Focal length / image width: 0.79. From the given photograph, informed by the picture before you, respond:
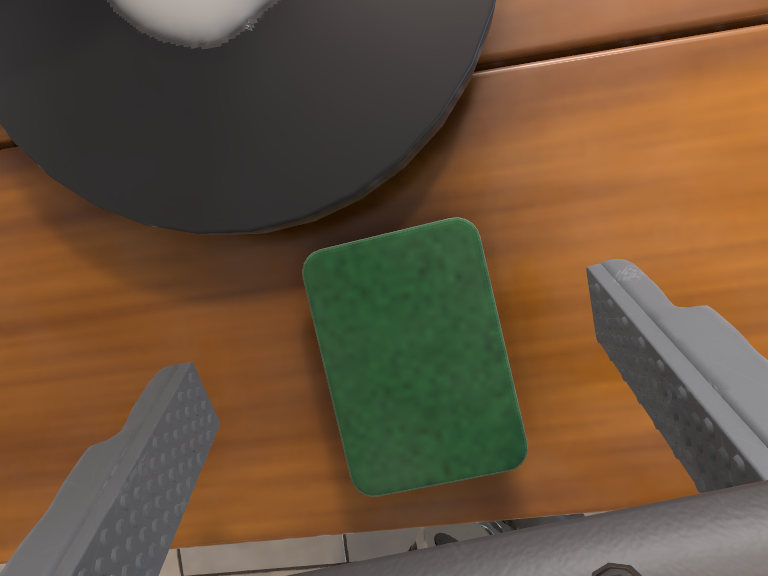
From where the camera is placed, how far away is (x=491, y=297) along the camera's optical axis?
7.71 inches

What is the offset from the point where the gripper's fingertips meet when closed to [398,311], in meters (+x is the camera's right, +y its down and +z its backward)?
(0.003, -0.008, -0.047)

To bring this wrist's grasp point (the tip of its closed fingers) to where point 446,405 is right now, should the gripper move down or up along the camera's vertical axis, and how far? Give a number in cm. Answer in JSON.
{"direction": "down", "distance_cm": 2.3}

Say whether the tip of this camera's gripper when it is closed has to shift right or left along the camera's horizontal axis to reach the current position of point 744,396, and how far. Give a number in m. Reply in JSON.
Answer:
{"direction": "right", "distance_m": 0.050}

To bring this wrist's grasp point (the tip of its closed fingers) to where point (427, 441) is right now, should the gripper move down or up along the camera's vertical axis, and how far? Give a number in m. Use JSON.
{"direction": "down", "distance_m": 0.035}

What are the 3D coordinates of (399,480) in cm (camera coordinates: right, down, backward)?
(0.5, 6.4, -20.2)

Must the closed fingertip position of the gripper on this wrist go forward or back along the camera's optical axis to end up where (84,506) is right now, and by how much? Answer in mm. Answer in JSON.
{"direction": "back", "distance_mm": 45}

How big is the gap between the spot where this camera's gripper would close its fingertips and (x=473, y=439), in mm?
64

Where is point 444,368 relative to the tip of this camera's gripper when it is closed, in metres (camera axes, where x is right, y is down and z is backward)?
(0.018, 0.011, -0.046)

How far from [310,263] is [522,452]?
0.092m

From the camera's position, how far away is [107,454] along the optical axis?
0.396ft

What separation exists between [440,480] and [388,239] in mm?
81

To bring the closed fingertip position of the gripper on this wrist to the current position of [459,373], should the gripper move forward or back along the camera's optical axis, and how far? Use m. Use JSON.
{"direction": "forward", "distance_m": 0.046}

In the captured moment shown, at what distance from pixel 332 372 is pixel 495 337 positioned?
5.5 cm

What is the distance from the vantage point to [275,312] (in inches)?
9.20

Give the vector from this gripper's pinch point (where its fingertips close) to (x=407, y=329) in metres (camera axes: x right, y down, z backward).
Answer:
(0.006, -0.002, -0.047)

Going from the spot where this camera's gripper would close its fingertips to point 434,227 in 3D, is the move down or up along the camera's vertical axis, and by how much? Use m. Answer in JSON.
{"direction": "up", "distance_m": 0.035}

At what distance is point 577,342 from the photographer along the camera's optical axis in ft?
0.733

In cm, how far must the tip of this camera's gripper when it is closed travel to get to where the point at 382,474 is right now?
6.9

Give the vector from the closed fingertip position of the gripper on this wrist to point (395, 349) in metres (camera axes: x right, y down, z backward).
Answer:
(0.002, 0.005, -0.048)
